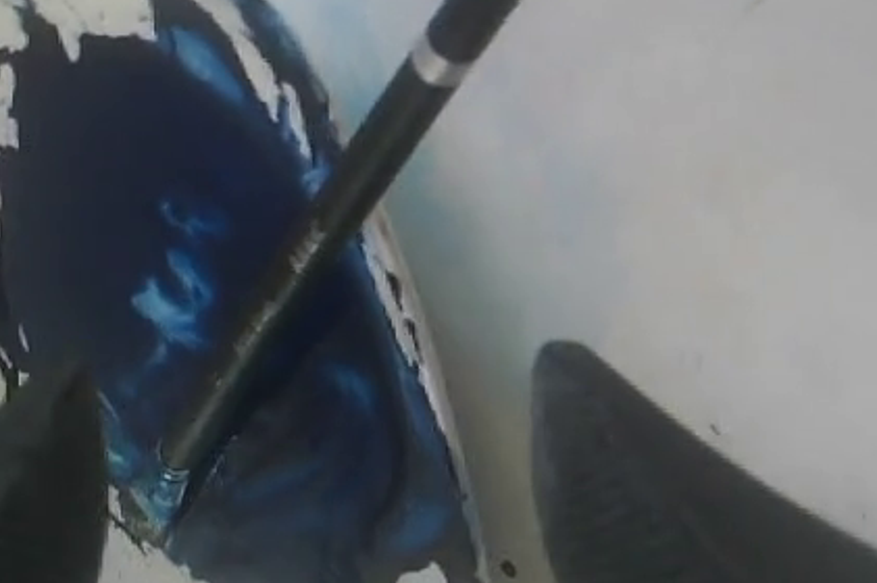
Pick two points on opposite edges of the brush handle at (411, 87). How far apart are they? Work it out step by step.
Physical span ≈ 1.1 cm
Endpoints: (393, 75), (442, 107)
Span in the image = sqrt((442 - 393)^2 + (107 - 75)^2) = 59 px
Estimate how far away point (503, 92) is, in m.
0.191
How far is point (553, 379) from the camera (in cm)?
10.6
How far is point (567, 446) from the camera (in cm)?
9.2
